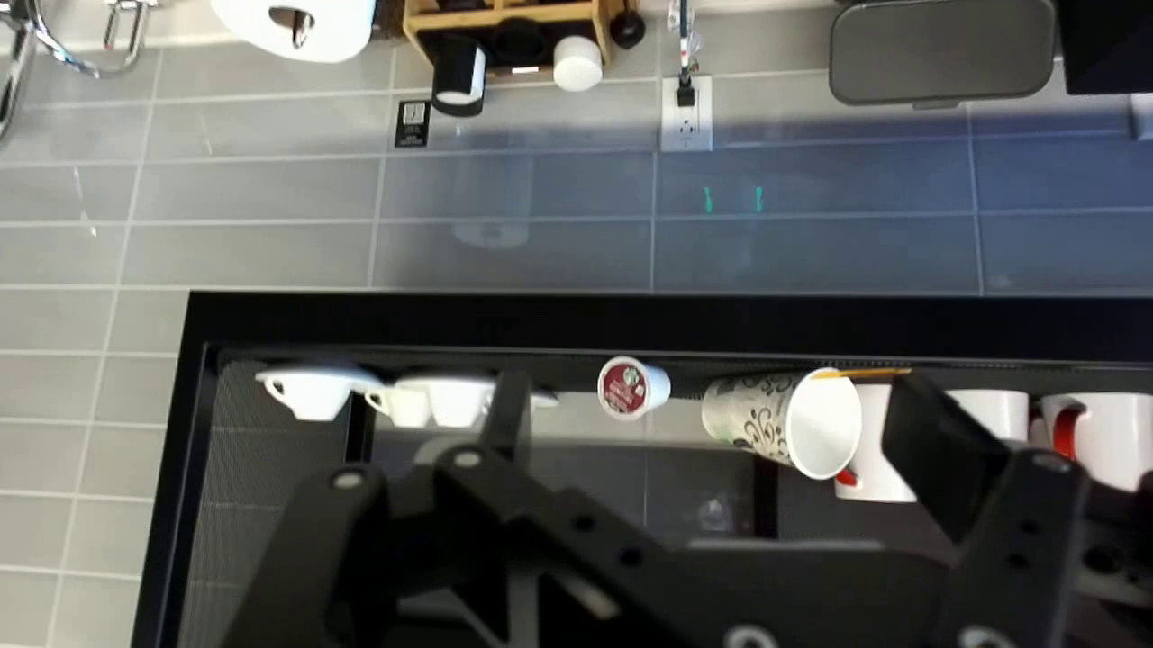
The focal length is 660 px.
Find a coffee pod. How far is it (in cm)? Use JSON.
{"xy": [633, 389], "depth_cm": 51.2}
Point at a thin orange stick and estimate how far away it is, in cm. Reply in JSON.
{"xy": [864, 373], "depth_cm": 51.3}
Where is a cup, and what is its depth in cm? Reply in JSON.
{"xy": [779, 418], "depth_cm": 50.7}
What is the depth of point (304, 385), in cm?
61.8
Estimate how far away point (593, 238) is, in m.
0.90
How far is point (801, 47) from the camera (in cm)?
90.7
